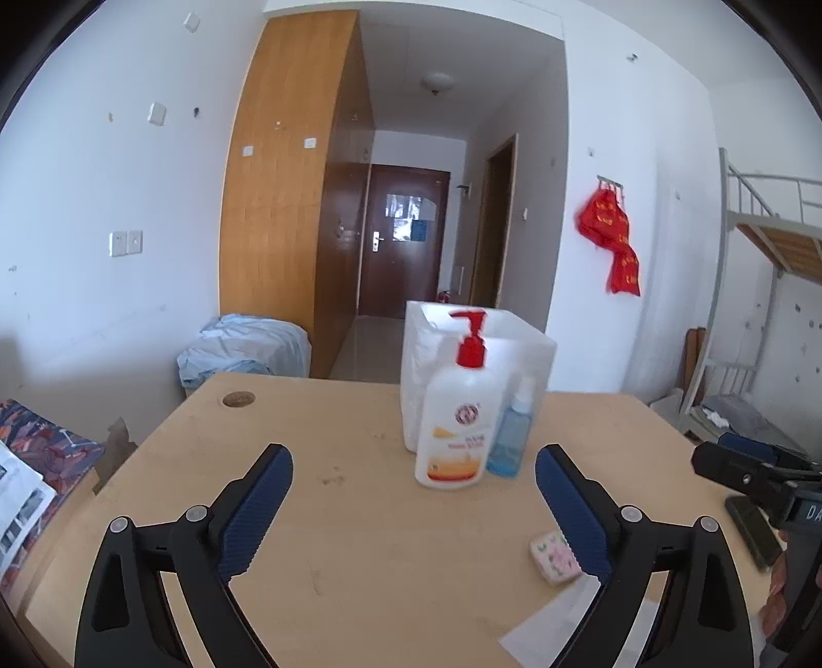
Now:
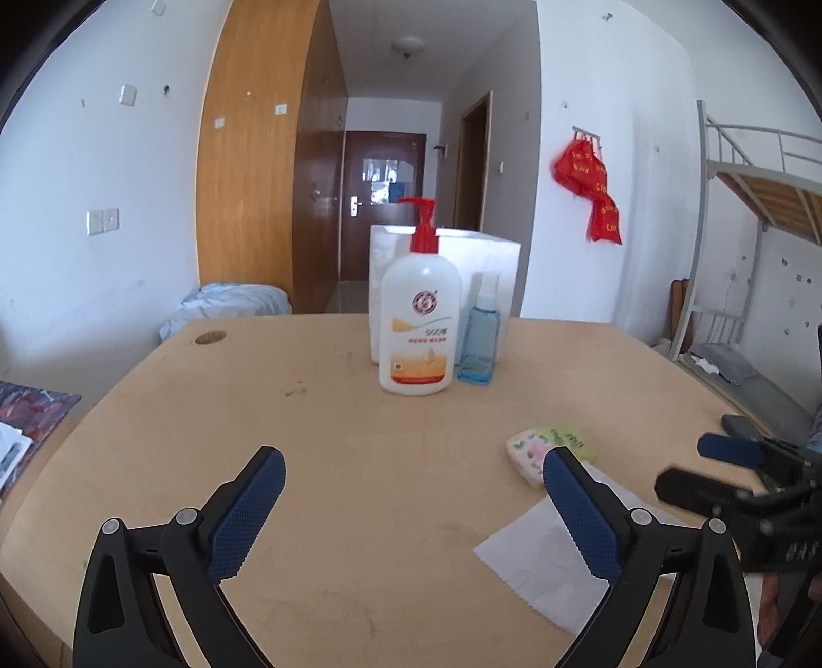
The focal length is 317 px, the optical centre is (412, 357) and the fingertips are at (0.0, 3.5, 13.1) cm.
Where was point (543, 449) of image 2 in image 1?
[563, 553]
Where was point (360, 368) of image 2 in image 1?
[394, 455]
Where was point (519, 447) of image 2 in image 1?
[541, 550]
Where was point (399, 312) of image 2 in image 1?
[442, 422]
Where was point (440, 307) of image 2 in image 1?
[480, 417]
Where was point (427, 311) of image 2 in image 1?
[469, 422]
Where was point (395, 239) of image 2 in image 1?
[439, 340]
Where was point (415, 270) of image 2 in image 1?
[460, 382]
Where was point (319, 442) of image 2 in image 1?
[360, 538]
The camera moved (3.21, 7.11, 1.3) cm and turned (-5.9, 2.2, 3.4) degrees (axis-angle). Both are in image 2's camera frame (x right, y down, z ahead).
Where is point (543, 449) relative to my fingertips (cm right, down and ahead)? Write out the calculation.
Match in image 1: (563, 553)
Lens distortion: too large to triangulate
Depth ≈ 23.6 cm
Right of the camera ≈ 10.7 cm
Down from the camera ≈ 7.5 cm
Offset = (right, down, depth) - fingertips = (10.7, 7.5, 23.6) - (0.0, 3.5, 13.1) = (10.7, 4.0, 10.5) cm
If I closed now, would that point be between the fingertips? no
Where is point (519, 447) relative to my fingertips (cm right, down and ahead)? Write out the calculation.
Match in image 1: (541, 550)
Lens distortion: too large to triangulate
Depth ≈ 24.2 cm
Right of the camera ≈ 8.7 cm
Down from the camera ≈ 7.4 cm
Offset = (right, down, depth) - fingertips = (8.7, 7.4, 24.2) - (0.0, 3.5, 13.1) = (8.7, 3.9, 11.1) cm
If I closed now, would that point be between the fingertips? no
